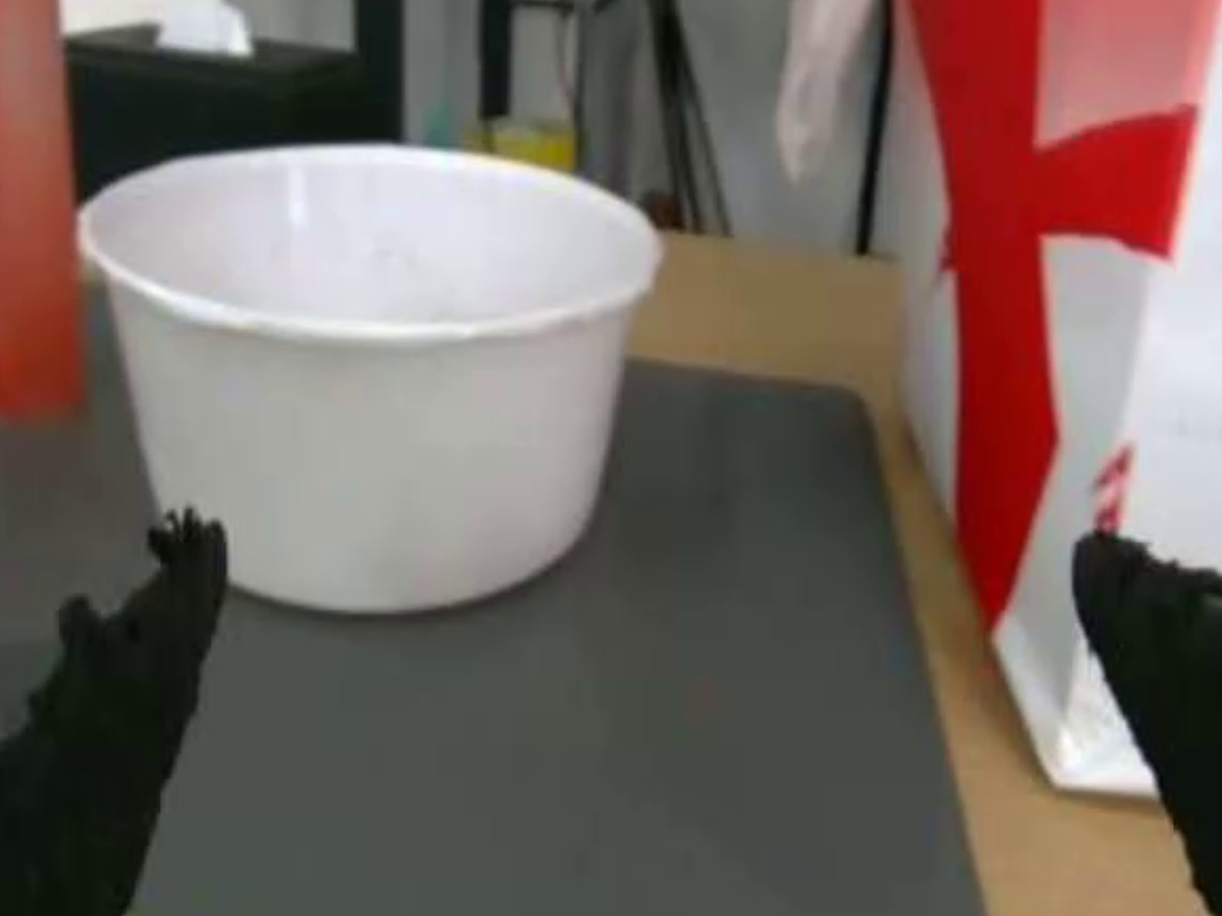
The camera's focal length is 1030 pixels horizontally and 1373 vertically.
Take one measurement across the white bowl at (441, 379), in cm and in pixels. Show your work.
Physical span ≈ 17.8 cm
Opposite edges: (129, 379), (617, 379)
Apparent span = 617 - 129 = 488 px
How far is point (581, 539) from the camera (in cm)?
44.6
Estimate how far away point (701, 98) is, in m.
2.861
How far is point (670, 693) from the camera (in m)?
0.371
